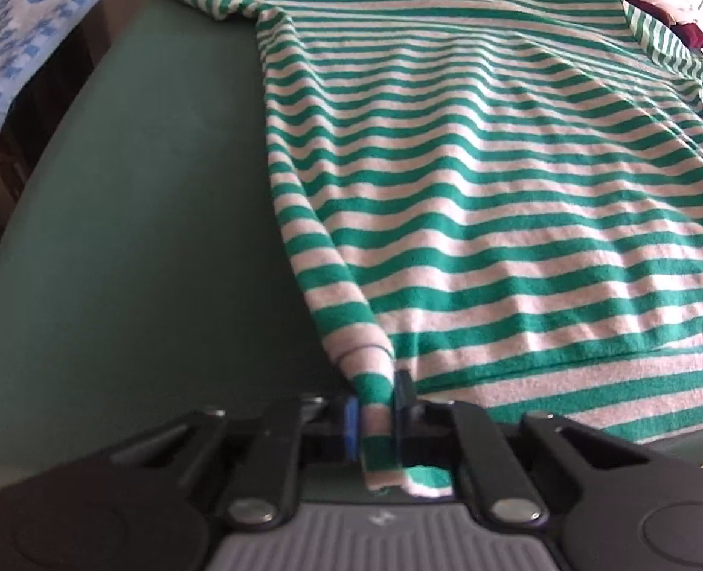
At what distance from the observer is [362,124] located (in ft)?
0.823

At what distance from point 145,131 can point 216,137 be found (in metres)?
0.049

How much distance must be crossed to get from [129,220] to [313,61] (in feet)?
0.577

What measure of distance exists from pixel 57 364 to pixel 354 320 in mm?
133

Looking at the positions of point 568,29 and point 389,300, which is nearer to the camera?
point 389,300

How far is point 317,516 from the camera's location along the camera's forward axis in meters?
0.062

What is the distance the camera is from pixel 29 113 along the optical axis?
45.6cm

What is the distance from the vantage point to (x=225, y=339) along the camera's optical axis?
180 millimetres

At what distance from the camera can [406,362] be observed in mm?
171

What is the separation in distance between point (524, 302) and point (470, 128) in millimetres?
122

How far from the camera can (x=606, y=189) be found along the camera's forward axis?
0.809 feet

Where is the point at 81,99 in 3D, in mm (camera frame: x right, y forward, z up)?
(-200, 267, 132)

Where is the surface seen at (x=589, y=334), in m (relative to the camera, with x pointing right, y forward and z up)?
(0.108, 0.185, -0.023)

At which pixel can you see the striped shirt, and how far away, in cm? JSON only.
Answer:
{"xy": [493, 157], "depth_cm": 25.2}

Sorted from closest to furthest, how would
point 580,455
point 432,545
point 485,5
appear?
point 432,545, point 580,455, point 485,5

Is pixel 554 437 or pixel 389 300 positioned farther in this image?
pixel 389 300

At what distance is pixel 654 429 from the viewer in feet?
0.541

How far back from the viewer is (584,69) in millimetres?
345
